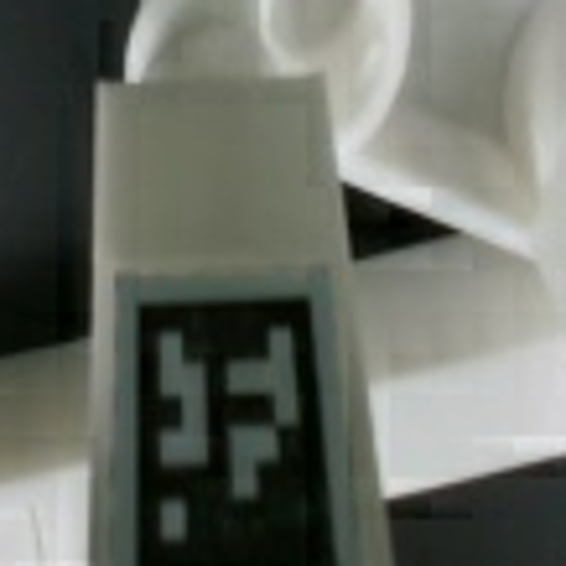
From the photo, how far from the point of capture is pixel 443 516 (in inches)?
9.89

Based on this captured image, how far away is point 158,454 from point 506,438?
0.145 m

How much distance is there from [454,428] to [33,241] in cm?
10.6

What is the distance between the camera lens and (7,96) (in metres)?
0.189

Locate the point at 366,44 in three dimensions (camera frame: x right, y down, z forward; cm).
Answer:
(1.8, -2.9, 17.7)

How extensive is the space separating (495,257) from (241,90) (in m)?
0.131

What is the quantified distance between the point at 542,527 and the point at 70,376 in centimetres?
14.4

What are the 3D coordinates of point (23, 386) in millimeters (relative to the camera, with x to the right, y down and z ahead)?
(-66, 15, 204)

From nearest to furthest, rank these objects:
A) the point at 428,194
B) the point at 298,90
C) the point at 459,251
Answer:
the point at 298,90 → the point at 428,194 → the point at 459,251

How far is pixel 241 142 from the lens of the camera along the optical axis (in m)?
0.090

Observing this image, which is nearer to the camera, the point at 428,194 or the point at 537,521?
the point at 428,194

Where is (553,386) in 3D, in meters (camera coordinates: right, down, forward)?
(0.062, 0.014, 0.201)

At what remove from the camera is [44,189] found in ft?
0.649

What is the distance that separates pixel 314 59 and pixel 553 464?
11.1 centimetres

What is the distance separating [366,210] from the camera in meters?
0.215

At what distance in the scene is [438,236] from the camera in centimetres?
21.8

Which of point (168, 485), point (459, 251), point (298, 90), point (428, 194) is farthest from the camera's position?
point (459, 251)

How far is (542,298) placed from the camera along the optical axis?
20.2 centimetres

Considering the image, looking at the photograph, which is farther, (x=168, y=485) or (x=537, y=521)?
(x=537, y=521)

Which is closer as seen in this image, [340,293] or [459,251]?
[340,293]

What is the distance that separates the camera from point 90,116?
19.4cm

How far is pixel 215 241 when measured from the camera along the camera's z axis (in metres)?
0.084
